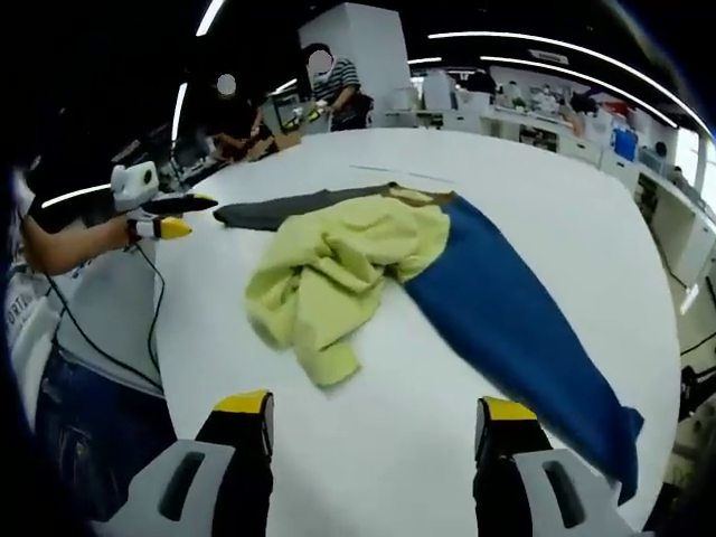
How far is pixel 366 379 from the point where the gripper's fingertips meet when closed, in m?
0.053

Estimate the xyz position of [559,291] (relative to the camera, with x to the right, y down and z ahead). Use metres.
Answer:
(0.205, 0.005, 0.195)

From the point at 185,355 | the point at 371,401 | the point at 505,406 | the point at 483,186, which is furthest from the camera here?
the point at 483,186

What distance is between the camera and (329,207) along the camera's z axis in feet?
1.299

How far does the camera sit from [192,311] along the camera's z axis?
0.270 m

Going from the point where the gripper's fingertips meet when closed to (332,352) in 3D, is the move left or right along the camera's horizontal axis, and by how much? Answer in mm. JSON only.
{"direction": "left", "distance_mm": 40}

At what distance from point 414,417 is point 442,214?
0.809 ft

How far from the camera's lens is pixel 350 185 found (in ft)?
1.544

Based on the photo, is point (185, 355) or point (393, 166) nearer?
point (185, 355)

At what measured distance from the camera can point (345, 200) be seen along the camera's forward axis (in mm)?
407

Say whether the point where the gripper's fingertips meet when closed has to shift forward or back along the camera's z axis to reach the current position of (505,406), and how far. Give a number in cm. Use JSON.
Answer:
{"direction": "back", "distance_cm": 4.6}

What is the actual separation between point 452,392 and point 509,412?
8.2 cm

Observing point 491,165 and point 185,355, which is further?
point 491,165

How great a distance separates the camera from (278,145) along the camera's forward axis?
3.648ft

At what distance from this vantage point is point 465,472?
11.1cm

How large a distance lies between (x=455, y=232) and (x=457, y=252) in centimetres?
4.1

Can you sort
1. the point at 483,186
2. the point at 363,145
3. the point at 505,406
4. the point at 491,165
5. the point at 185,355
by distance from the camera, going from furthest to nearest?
the point at 363,145 > the point at 491,165 > the point at 483,186 > the point at 185,355 > the point at 505,406

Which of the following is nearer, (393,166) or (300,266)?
(300,266)

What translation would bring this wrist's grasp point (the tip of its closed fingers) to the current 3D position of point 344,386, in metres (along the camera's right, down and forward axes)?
(-0.031, 0.022, 0.046)

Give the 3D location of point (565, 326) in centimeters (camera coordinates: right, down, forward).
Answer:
(18.5, 3.7, 16.5)

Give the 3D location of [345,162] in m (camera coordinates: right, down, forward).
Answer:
(-0.070, -0.364, 0.623)

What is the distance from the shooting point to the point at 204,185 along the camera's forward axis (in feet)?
3.686

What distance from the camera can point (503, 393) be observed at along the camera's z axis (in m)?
0.145

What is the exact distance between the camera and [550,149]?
2.807 meters

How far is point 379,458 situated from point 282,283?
178 millimetres

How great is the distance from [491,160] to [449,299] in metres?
0.518

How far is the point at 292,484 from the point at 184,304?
1.014 ft
